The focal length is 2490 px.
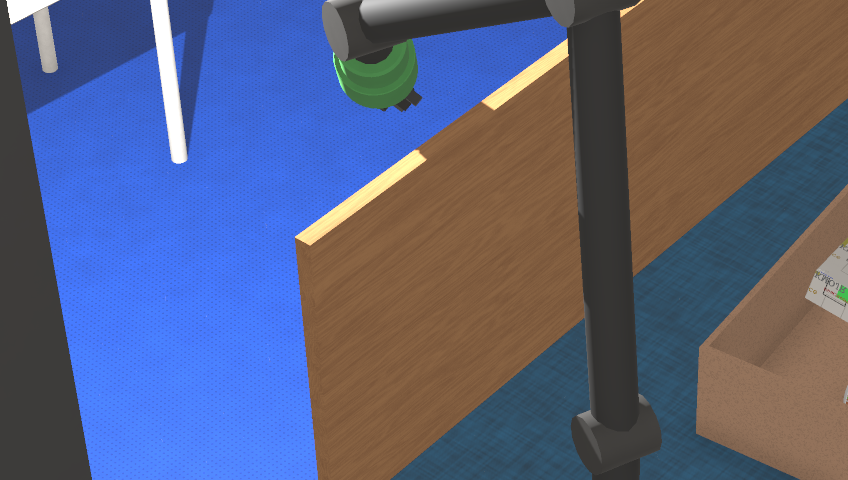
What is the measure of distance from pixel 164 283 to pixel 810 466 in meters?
1.751

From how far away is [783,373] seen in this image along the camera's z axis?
263.9cm

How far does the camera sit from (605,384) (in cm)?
228.0

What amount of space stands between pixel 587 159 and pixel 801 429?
484 mm

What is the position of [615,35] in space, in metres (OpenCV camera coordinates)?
(0.160, -0.171, 2.080)

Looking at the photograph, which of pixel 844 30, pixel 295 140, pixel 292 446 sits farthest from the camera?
pixel 295 140

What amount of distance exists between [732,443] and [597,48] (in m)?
0.626

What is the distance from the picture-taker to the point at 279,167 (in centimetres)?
427.1

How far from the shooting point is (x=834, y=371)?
2638mm

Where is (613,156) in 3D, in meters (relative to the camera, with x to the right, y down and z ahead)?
(0.163, -0.072, 2.141)

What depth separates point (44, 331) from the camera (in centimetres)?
311.7

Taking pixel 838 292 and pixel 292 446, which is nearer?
pixel 838 292

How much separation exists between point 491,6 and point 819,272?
0.557 metres

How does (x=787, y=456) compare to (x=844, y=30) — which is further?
(x=844, y=30)

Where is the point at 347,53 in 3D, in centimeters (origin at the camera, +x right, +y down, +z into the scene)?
(-7.2, -17.5, 234.1)

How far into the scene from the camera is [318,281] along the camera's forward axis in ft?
7.815

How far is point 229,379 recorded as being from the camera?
3.864m

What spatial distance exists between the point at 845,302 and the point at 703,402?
17.6 cm

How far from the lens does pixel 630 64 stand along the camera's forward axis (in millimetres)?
2669

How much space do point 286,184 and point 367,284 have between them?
179.9 centimetres

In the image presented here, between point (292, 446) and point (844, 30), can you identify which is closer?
point (844, 30)

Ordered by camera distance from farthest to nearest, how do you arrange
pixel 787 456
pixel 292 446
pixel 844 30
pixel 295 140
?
pixel 295 140
pixel 292 446
pixel 844 30
pixel 787 456

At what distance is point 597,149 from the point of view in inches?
84.04
